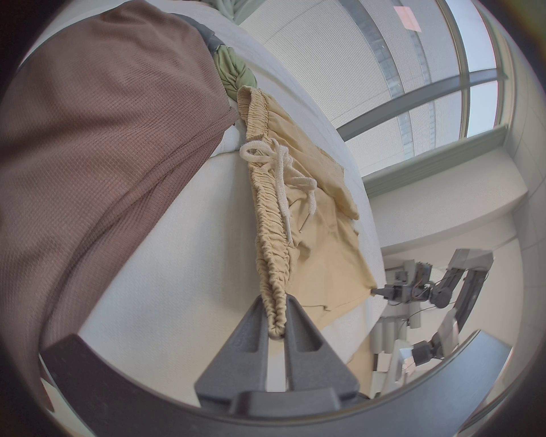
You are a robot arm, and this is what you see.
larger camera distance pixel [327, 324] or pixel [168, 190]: Pixel [327, 324]
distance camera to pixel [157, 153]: 3.3 inches
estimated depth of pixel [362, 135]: 48.2 inches
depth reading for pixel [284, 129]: 7.2 inches
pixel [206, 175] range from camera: 5.4 inches
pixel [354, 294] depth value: 11.8 inches
